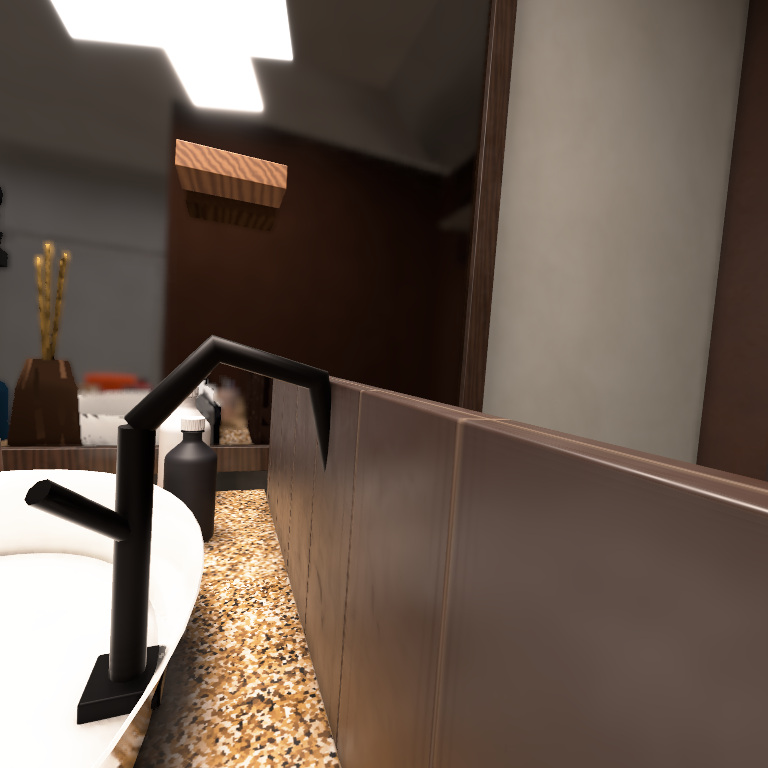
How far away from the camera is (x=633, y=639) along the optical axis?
86mm

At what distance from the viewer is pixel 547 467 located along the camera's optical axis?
0.110 metres

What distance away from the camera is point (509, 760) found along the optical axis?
0.119 m

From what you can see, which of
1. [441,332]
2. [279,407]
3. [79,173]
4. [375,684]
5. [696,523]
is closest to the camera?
[696,523]

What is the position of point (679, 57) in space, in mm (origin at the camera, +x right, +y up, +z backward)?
(913, 1009, -1249)

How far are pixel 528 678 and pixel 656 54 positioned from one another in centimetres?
172.1

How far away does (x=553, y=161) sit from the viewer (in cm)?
110.6

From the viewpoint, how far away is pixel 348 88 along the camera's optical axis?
2.768 ft

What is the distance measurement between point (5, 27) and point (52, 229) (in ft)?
1.019

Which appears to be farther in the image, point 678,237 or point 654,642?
point 678,237

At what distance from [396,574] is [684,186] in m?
1.634

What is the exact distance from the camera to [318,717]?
0.976 feet

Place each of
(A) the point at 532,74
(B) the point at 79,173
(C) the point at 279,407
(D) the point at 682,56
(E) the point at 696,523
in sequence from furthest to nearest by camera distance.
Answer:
(D) the point at 682,56
(A) the point at 532,74
(B) the point at 79,173
(C) the point at 279,407
(E) the point at 696,523

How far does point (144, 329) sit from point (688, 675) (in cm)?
84.7

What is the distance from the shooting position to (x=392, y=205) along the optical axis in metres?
0.898

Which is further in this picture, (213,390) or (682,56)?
(682,56)

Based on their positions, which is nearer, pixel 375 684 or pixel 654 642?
pixel 654 642

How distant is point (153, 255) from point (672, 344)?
4.936 feet

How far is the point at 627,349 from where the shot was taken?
1.263 meters

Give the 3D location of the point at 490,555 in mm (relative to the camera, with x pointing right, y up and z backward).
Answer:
(35, -56, -131)

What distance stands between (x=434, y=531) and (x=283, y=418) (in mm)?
458

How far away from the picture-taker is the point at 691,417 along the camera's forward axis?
1401 millimetres

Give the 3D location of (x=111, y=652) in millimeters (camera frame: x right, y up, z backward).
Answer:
(-197, -194, -293)
